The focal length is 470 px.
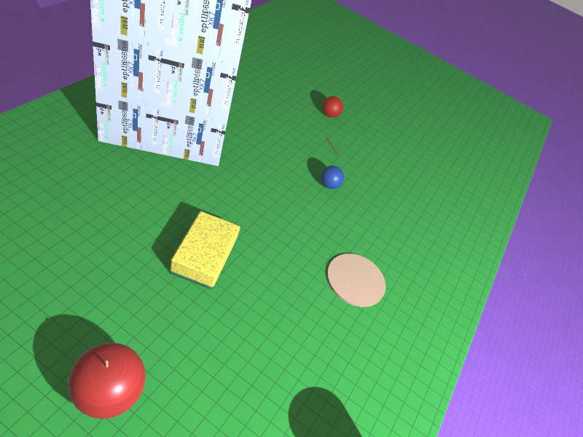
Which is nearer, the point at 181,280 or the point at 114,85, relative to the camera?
the point at 181,280

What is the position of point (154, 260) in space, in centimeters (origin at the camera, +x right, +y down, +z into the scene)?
(-18.7, 5.7, 63.3)

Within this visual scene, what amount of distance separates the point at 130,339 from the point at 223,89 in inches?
14.28

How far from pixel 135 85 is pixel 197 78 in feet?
0.307

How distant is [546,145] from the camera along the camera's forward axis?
7.875 ft

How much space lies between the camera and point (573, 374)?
1.475 m

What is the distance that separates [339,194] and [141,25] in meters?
0.407

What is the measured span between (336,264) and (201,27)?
382mm

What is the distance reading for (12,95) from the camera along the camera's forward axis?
5.353 feet

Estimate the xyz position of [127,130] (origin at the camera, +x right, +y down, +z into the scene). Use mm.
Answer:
(-258, -138, 731)

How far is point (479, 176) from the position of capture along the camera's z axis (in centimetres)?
96.6

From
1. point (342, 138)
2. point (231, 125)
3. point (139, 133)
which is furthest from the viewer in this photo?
point (342, 138)

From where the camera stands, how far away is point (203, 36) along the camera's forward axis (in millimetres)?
613

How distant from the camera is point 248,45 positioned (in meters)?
1.067

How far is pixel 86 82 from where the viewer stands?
0.835m

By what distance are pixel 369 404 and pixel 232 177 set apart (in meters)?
0.409

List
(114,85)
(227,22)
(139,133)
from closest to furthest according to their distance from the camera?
(227,22) < (114,85) < (139,133)

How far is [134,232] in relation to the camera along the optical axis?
0.653m

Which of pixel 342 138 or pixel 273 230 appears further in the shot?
pixel 342 138

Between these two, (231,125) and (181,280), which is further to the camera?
(231,125)

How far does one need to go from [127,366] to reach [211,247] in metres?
0.203

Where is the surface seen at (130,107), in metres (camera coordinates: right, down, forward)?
(-0.241, -0.167, 0.699)

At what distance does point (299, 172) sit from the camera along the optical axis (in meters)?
0.828
